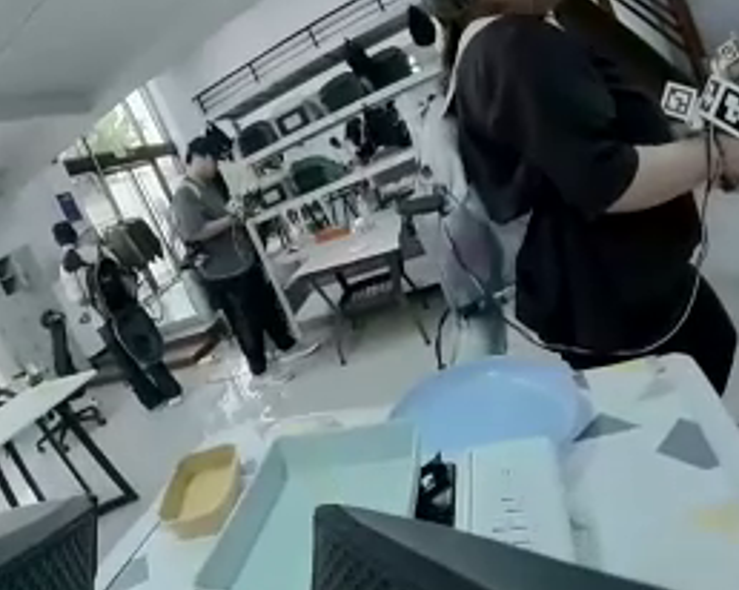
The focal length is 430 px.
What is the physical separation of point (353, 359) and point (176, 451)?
3.952 feet

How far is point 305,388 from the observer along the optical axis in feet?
8.243

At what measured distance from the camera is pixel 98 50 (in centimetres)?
279.4

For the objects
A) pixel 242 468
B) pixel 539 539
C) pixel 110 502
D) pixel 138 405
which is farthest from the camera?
pixel 138 405

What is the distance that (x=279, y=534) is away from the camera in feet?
1.189

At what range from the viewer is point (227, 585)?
1.010 feet

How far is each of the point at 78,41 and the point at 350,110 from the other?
2.113 meters

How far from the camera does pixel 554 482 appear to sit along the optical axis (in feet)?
1.261

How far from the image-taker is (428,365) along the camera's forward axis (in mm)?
2273

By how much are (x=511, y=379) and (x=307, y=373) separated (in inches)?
85.00

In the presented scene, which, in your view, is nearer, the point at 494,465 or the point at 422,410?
the point at 494,465

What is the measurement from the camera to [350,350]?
107.64 inches

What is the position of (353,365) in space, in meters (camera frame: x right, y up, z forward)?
(-0.082, -0.405, 2.549)

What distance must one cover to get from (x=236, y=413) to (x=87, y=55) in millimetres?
3077

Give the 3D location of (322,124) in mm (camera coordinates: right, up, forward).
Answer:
(-264, 1105, 2751)

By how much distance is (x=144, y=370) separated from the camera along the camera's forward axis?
9.451ft

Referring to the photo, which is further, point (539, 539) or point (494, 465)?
point (494, 465)
